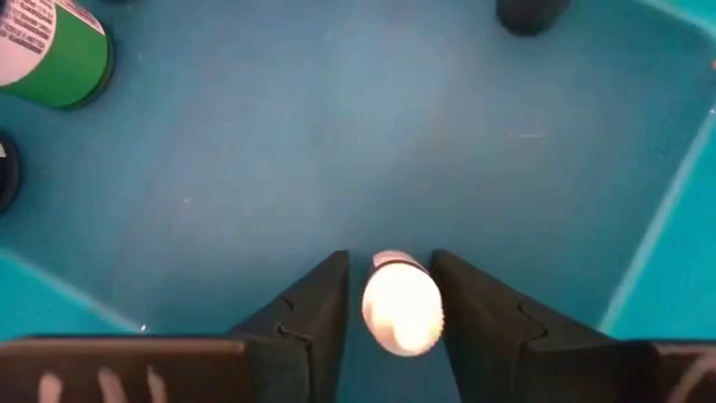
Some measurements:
Looking through the camera, point (573, 287) is about 11 centimeters away.
Relative to the camera, point (224, 20) sits at a depth of 12 centimeters.
The distance from the camera to point (689, 260) is 11 centimeters.
Point (307, 269) sits 11 centimeters from the camera.
Relative to the camera, point (269, 179) sits at a depth of 12 centimeters.
Seen from the camera, point (81, 321) lies at a depth of 12 centimeters.
As the crow flies, point (81, 321) to point (573, 287) is 16 centimeters.
